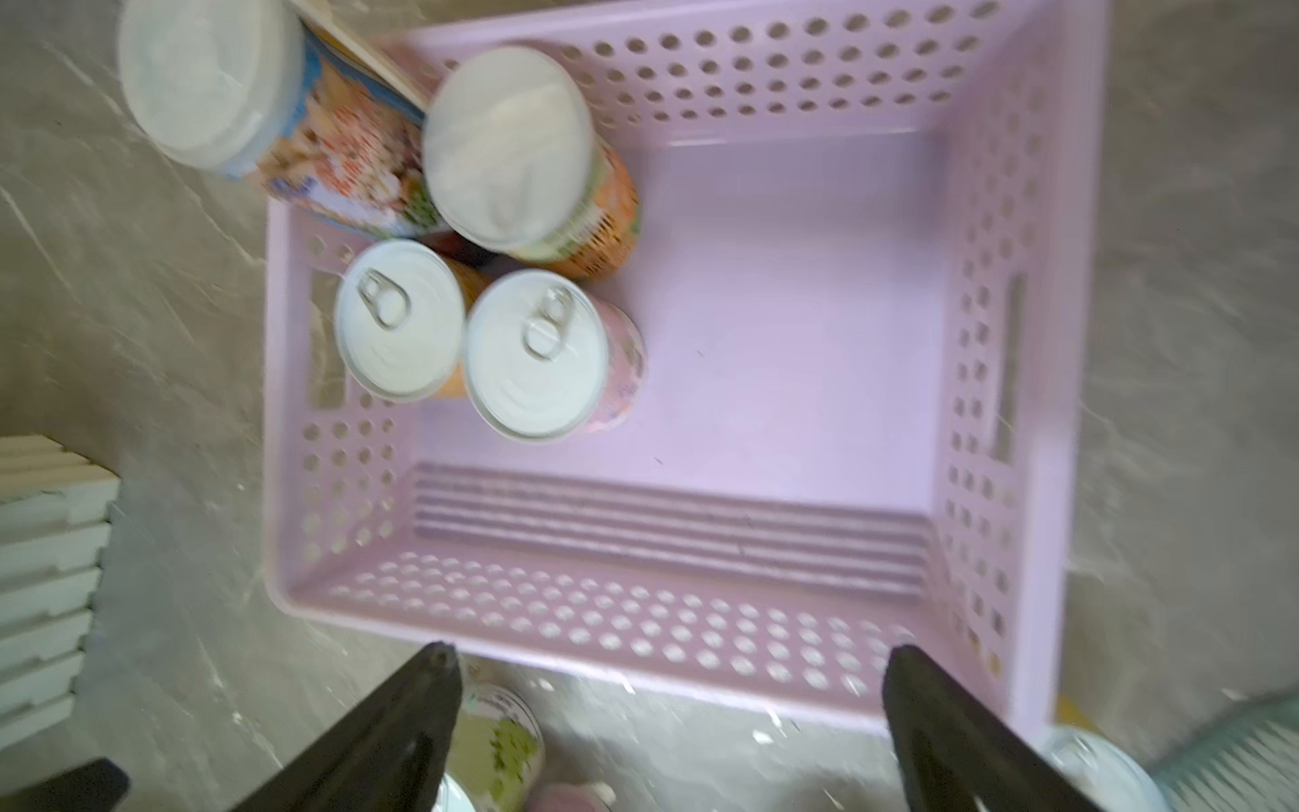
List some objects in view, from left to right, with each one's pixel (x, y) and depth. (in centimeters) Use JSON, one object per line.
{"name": "canister with white lid", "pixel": [212, 84], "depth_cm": 14.7}
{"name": "tin can", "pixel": [256, 92], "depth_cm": 14.4}
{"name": "tin can", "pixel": [401, 306], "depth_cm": 23.2}
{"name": "tin can", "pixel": [496, 754], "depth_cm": 25.8}
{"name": "tin can", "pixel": [516, 163], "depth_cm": 18.7}
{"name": "tin can", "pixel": [546, 358], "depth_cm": 21.6}
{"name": "pink plastic basket", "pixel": [855, 285], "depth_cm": 24.1}

